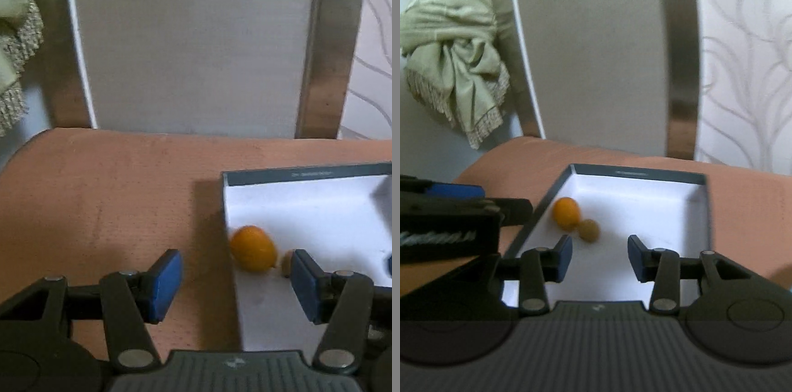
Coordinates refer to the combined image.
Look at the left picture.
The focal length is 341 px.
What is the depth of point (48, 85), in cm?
38.6
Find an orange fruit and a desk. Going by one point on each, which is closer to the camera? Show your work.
Orange fruit: pixel (252, 248), depth ≈ 24.2 cm
Desk: pixel (80, 201), depth ≈ 30.8 cm
Comparison: 24.2 < 30.8
Answer: orange fruit
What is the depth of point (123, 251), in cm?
26.8
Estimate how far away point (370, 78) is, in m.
0.47
